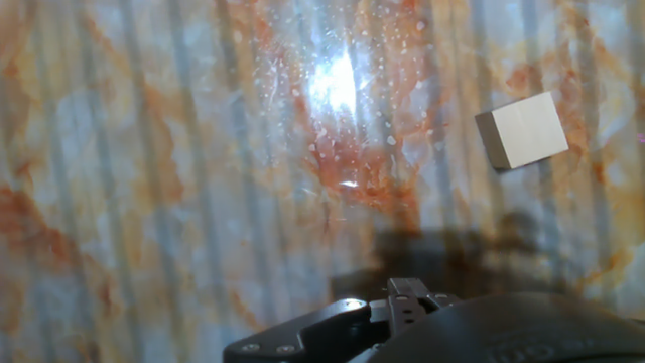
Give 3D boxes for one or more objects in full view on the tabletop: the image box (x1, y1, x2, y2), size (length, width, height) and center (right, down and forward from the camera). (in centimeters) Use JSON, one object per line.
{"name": "white cube block", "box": [476, 92, 568, 168], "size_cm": [5.5, 5.0, 4.9], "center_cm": [16.6, -4.2, 39.0]}

